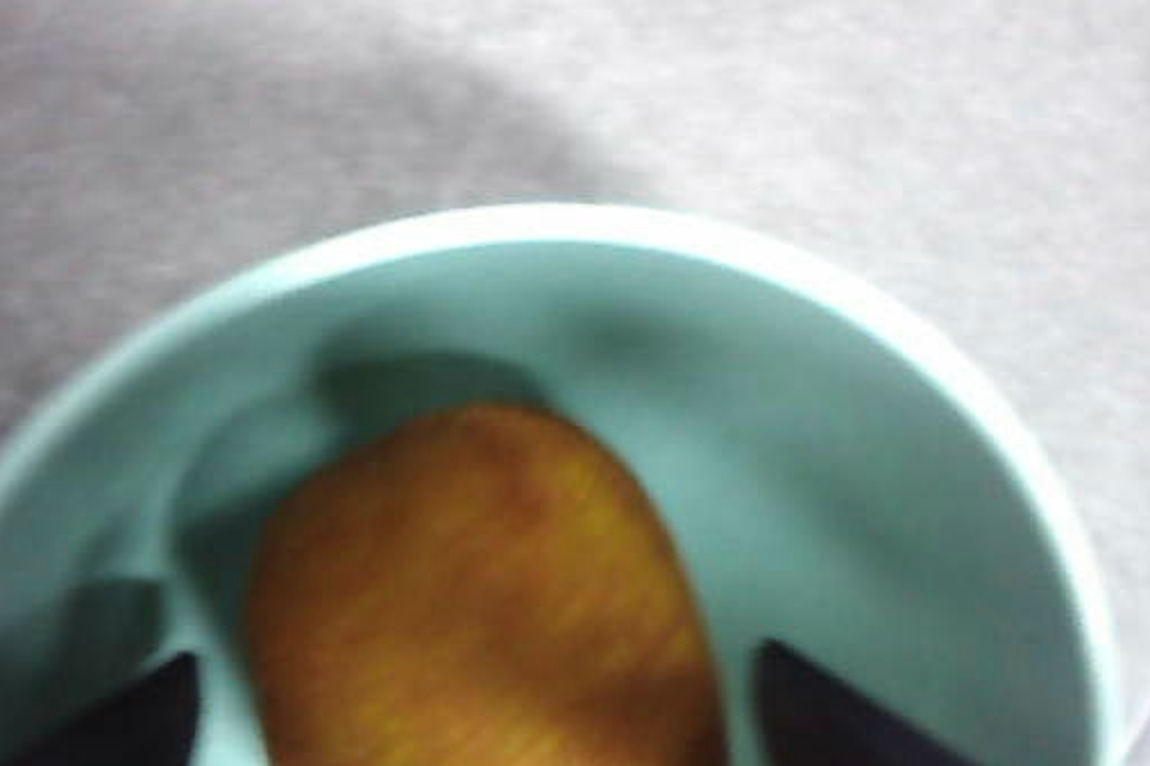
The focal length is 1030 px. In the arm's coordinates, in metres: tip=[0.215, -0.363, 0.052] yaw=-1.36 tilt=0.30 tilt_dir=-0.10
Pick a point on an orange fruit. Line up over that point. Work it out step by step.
Orange fruit: at (486, 687)
Going straight down, the gripper lands at: (492, 674)
Error right in the picture: about -0.002 m
Error up in the picture: about 0.005 m
Picture right, in the arm's axes = (cos(yaw), sin(yaw)) = (cos(-1.36), sin(-1.36)) = (0.209, -0.978)
Picture up, in the arm's axes = (-sin(yaw), cos(yaw)) = (0.978, 0.209)
Move = error right * picture right + error up * picture up = -0.002 * (0.209, -0.978) + 0.005 * (0.978, 0.209) = (0.004, 0.003) m
Goal = tip + move = (0.215, -0.363) + (0.004, 0.003) = (0.219, -0.360) m
Distance to move = sqrt(0.004^2 + 0.003^2) = 0.005 m
Already lined up (within 0.02 m)? 0.005 < 0.02, so yes
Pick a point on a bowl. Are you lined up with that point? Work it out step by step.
Bowl: at (922, 472)
Going straight down, the gripper lands at: (492, 674)
Error right in the picture: about 0.044 m
Error up in the picture: about 0.025 m
Picture right, in the arm's axes = (cos(yaw), sin(yaw)) = (cos(-1.36), sin(-1.36)) = (0.209, -0.978)
Picture up, in the arm's axes = (-sin(yaw), cos(yaw)) = (0.978, 0.209)
Move = error right * picture right + error up * picture up = 0.044 * (0.209, -0.978) + 0.025 * (0.978, 0.209) = (0.034, -0.038) m
Goal = tip + move = (0.215, -0.363) + (0.034, -0.038) = (0.249, -0.401) m
Distance to move = sqrt(0.034^2 + (-0.038)^2) = 0.051 m
Lined up (within 0.02 m)? 0.051 >= 0.02, so no
